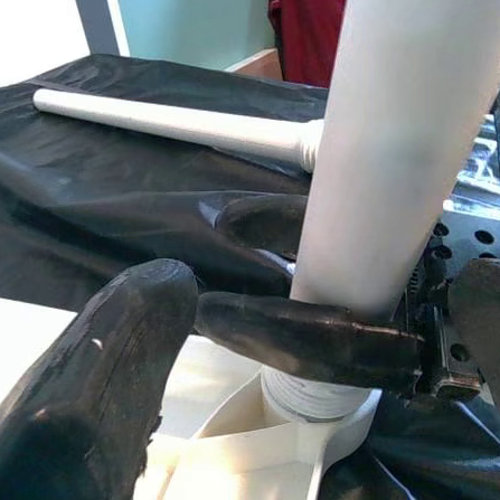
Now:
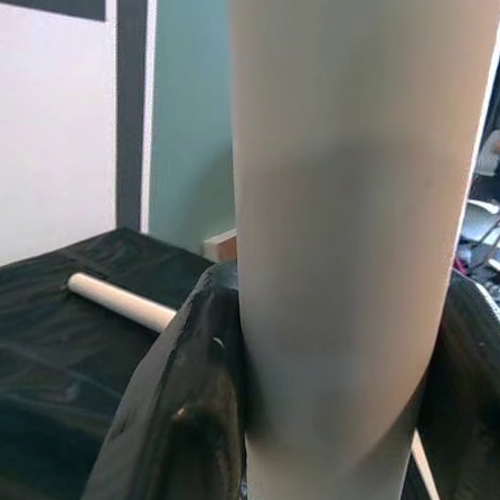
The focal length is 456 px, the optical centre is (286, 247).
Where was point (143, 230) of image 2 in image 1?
[123, 55]
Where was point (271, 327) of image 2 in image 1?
moved
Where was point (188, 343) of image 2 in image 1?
on the gripper
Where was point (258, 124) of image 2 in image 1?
moved
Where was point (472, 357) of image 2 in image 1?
on the gripper
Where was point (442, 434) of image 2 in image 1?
on the gripper
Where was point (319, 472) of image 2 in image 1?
moved
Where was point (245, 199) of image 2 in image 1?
moved
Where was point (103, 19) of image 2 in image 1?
out of view
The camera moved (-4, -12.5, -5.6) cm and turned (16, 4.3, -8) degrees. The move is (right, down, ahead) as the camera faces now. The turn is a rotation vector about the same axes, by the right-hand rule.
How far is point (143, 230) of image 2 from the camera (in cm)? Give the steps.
Same point in image 1: (123, 55)
Lens distortion: small
Corrected for the turn = (123, 55) rotated by (-16, -4.3, 8) degrees = (117, 168)
Shift in y = 168 - 230 = -62 px
Pixels from centre = 168 - 247 = -79 px
Depth = (focal length * move down - pixels from centre * move ahead) / shift = (456 * (-12.5) - (-79) * (-5.6)) / (-62) = (-5700 - 442.4) / (-62) = -6142.4 / (-62) = 99.1 cm
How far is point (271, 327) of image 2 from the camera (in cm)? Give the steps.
Same point in image 1: it moved, so can't triangulate
Depth: about 6.6 cm
